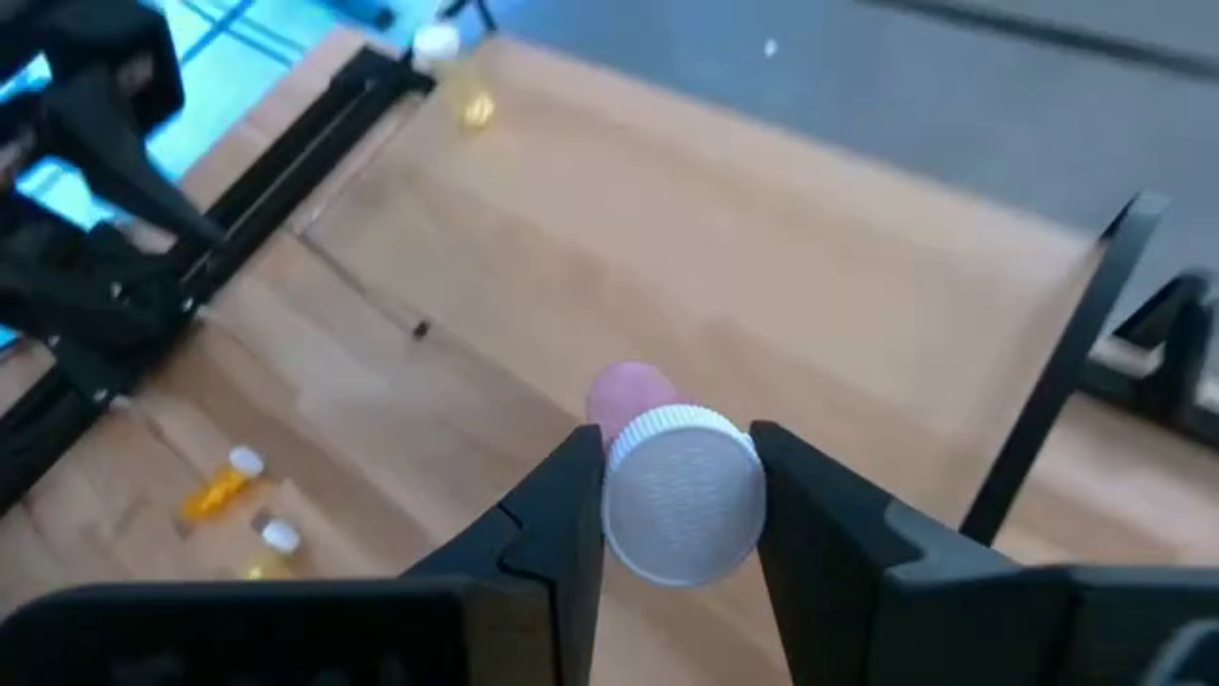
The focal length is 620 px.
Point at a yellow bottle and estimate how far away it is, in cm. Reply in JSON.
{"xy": [239, 473], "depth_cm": 49.9}
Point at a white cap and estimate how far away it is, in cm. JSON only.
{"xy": [682, 496], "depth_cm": 9.1}
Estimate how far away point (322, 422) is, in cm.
51.1
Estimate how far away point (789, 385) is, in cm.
28.4
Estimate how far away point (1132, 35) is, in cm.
146.5
